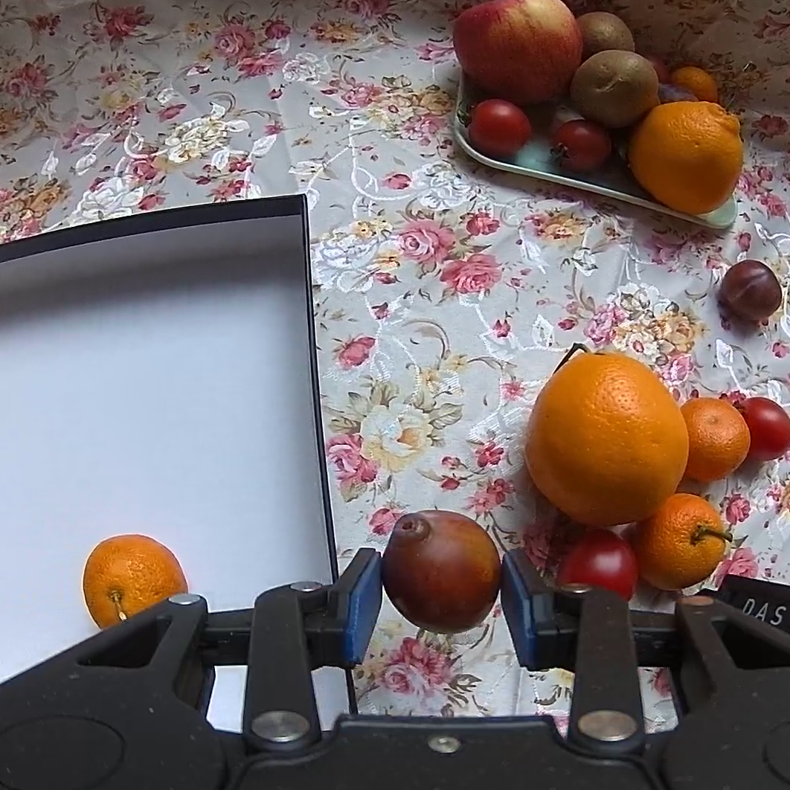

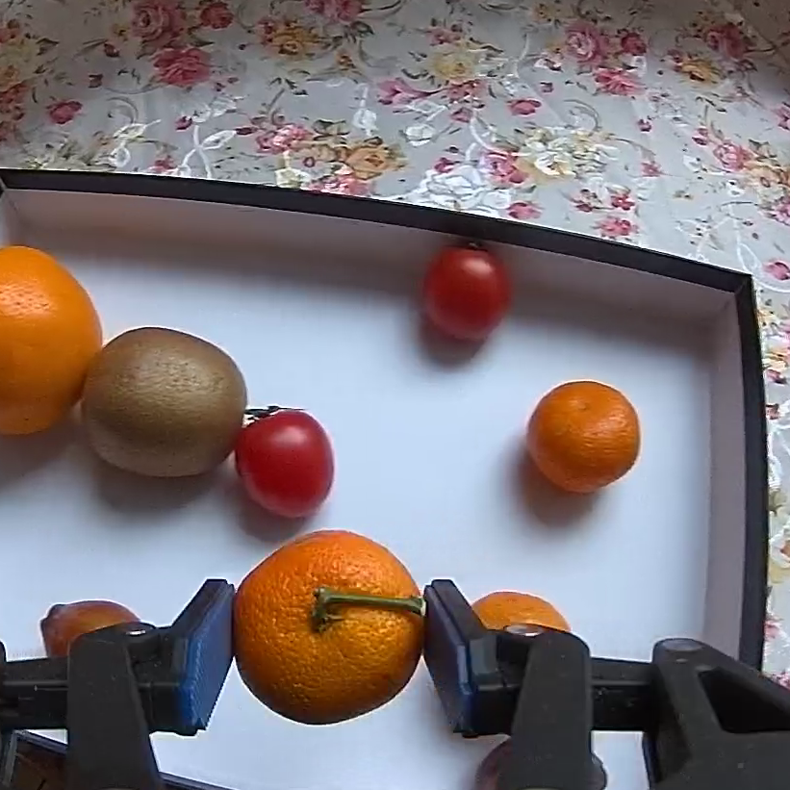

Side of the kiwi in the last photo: left.
